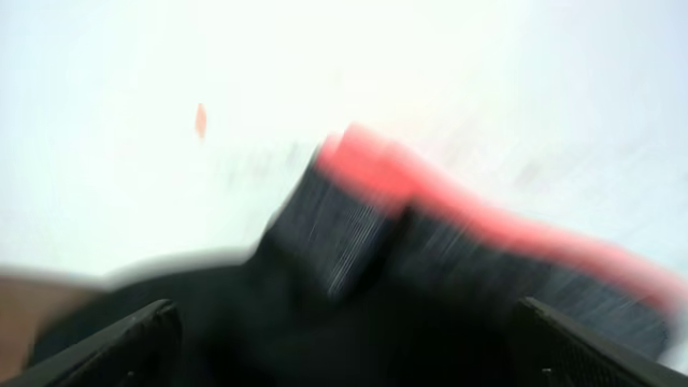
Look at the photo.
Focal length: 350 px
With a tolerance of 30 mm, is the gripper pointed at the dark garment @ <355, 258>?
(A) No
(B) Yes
B
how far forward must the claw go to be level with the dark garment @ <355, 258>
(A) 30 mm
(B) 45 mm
B
